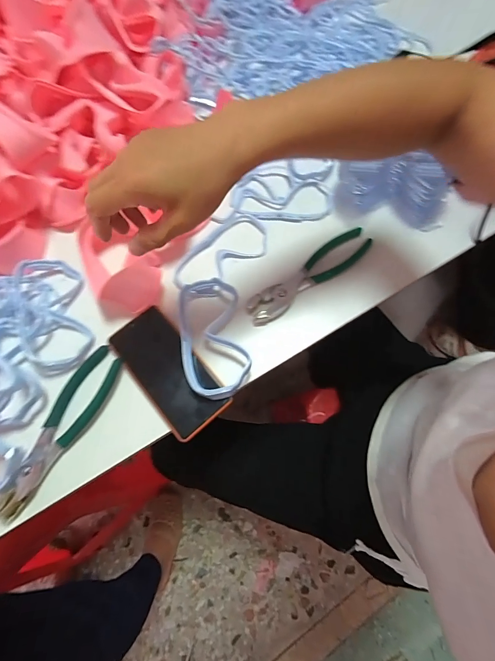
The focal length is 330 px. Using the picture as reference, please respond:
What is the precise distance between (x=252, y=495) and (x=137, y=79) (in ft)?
2.32

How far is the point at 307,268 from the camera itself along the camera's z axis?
1.480ft

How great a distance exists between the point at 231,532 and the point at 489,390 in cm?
99.8

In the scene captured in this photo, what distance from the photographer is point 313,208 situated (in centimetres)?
49.8

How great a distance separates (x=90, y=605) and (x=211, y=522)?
51.3 centimetres

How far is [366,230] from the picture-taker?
0.47 meters

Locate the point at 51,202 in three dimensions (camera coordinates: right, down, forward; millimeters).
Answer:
(-272, -178, 466)

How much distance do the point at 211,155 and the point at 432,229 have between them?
37.6cm

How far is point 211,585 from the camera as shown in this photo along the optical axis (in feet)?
3.32

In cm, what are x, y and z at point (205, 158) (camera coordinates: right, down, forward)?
(-2.9, -12.2, 23.4)

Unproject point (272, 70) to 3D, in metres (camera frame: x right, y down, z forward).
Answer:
(0.043, -0.441, 0.560)

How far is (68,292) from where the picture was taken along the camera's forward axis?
44.5cm

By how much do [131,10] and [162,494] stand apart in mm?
1175

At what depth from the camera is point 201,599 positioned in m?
1.00

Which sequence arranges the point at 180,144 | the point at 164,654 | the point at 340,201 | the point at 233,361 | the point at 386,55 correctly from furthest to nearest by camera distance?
the point at 164,654
the point at 386,55
the point at 340,201
the point at 233,361
the point at 180,144

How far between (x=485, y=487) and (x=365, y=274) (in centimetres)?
29.3

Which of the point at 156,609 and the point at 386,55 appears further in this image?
the point at 156,609

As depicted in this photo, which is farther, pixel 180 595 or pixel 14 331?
pixel 180 595

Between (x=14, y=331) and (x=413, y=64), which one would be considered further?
(x=14, y=331)

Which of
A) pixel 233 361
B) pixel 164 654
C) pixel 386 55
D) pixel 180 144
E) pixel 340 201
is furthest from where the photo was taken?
pixel 164 654

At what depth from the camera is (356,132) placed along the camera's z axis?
0.26m

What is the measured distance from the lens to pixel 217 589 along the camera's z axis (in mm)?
1004

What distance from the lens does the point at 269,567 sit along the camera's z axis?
3.330 feet
